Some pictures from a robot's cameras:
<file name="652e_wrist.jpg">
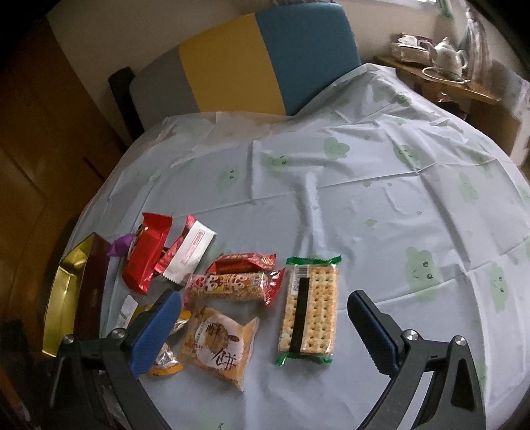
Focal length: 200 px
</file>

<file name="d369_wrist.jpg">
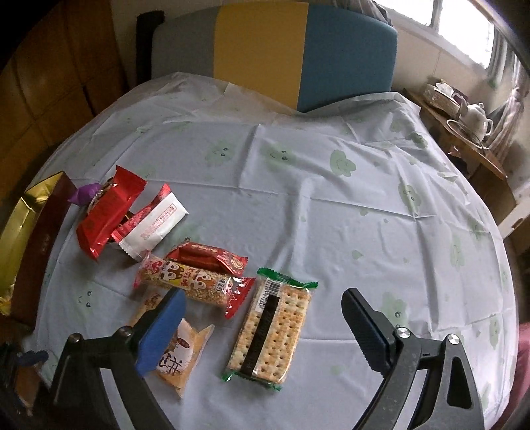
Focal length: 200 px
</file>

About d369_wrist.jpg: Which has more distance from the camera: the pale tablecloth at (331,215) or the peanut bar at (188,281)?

pale tablecloth

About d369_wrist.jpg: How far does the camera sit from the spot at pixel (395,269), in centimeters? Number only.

20.0

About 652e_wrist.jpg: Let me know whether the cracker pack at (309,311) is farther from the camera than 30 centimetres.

no

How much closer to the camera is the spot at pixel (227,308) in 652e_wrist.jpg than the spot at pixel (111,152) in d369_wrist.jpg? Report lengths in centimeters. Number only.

10.5

